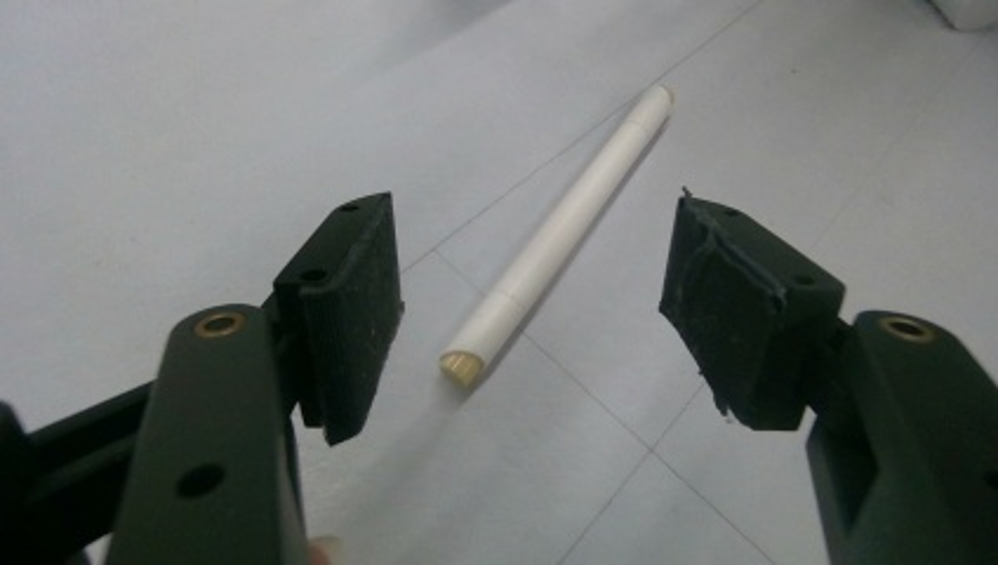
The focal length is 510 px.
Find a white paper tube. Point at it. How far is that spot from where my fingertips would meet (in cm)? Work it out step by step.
Where the fingertips would meet: pixel (521, 260), depth ≈ 10.8 cm
White paper tube: pixel (490, 326), depth ≈ 14.8 cm
Ahead = object depth − fingertip depth = 14.8 − 10.8 = 4.0 cm
Right of the fingertips ≈ -0.7 cm
Down from the fingertips ≈ 1.7 cm
Straight-line distance = √(ahead² + right² + down²) = √(4.0² + (-0.7)² + 1.7²) = 4.4 cm
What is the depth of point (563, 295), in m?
0.167
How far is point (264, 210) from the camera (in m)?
0.176
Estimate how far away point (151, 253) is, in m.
0.165
